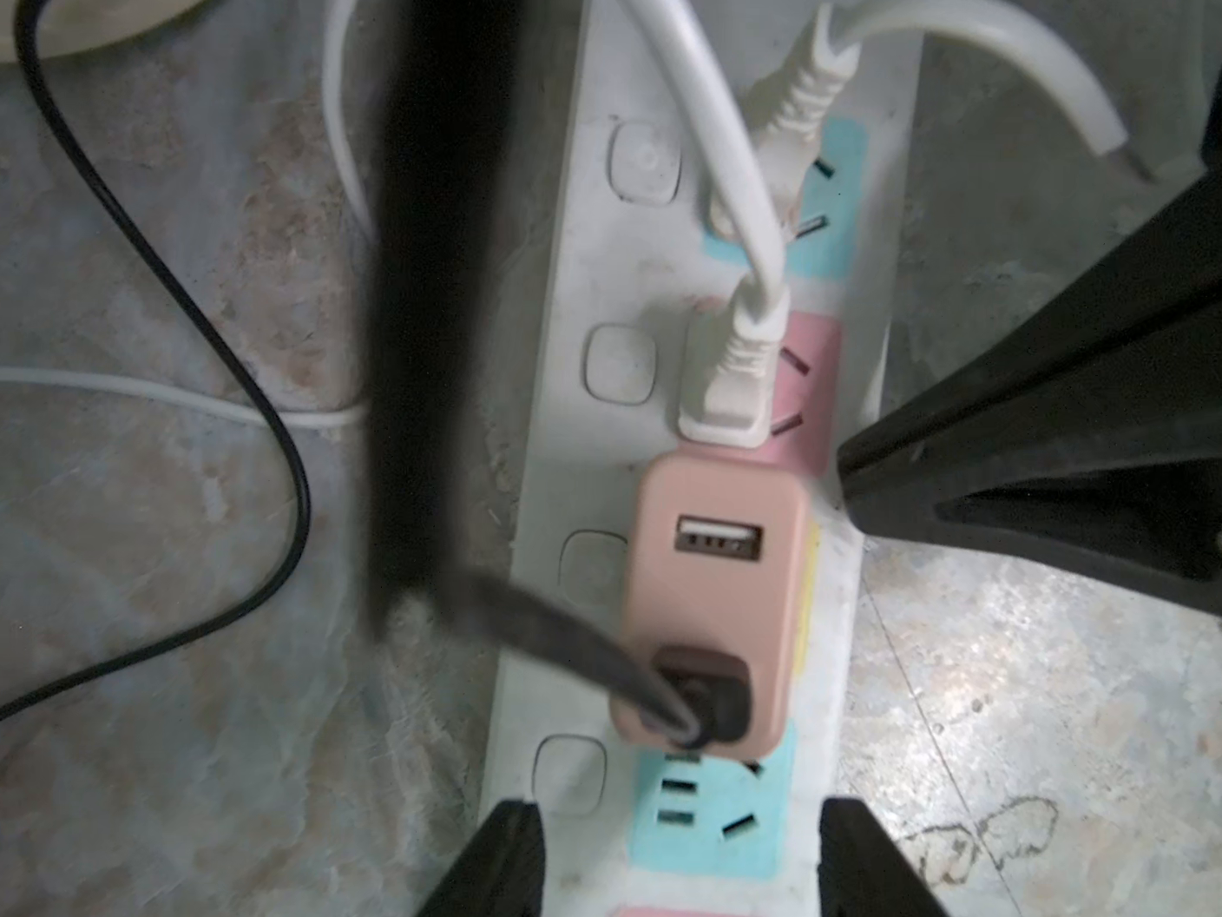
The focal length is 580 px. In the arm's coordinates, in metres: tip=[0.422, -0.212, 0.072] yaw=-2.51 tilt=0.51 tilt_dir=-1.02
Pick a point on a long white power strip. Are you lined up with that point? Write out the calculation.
Long white power strip: pixel (664, 884)
Spot straight below the gripper: (675, 747)
Error right in the image ≈ -0.003 m
Error up in the image ≈ -0.028 m
Image right, in the arm's axes = (cos(yaw), sin(yaw)) = (cos(-2.51), sin(-2.51)) = (-0.807, -0.590)
Image up, in the arm's axes = (-sin(yaw), cos(yaw)) = (0.590, -0.807)
Move = error right × image right + error up × image up = -0.003 × (-0.807, -0.590) + (-0.028) × (0.590, -0.807) = (-0.014, 0.024) m
New position = tip + move = (0.422, -0.212) + (-0.014, 0.024) = (0.408, -0.188) m
Distance to move = √((-0.014)² + 0.024²) = 0.028 m
Lined up (within 0.02 m)? 0.028 ≥ 0.02, so no
